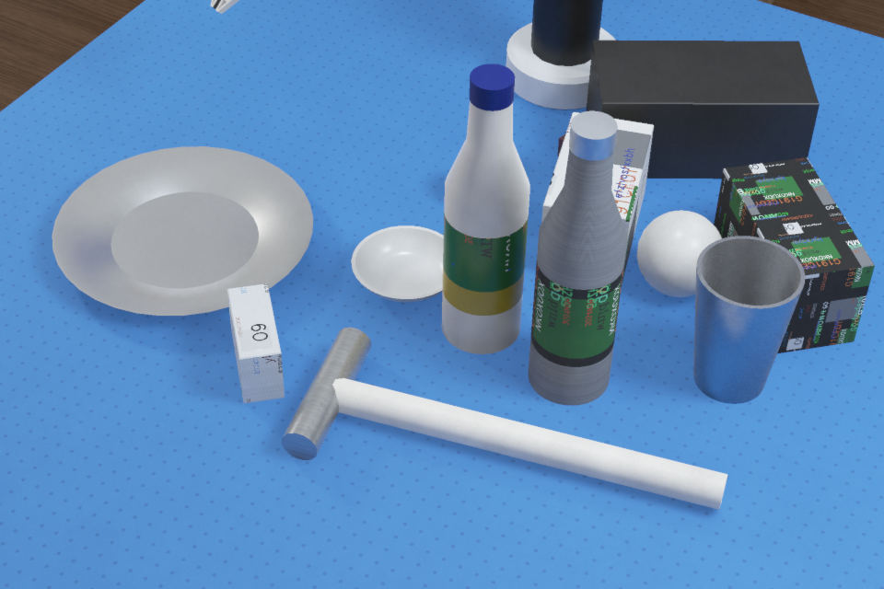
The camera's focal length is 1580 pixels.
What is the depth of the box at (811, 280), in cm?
121.5
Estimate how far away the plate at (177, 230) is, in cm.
125.1
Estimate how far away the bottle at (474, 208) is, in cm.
111.0
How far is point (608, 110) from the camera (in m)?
1.285
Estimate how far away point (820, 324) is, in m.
1.172
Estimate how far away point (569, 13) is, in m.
1.356
